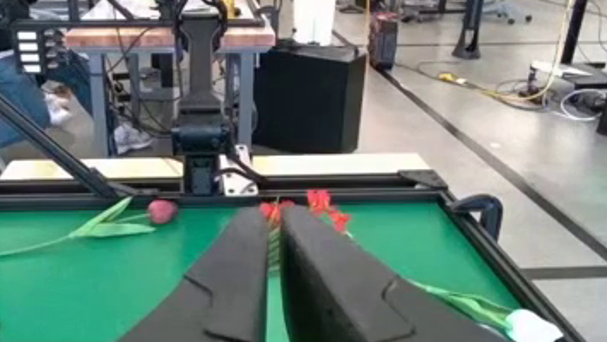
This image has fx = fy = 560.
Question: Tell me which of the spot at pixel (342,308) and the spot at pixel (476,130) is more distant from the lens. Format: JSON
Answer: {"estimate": "spot at pixel (476,130)"}

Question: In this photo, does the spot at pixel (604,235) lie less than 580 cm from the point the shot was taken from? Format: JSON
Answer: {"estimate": true}

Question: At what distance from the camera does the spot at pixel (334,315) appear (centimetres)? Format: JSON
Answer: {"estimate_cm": 7.5}

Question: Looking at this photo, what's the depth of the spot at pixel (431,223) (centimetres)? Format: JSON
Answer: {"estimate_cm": 85.1}

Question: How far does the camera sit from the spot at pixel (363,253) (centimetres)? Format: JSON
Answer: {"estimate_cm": 8.6}

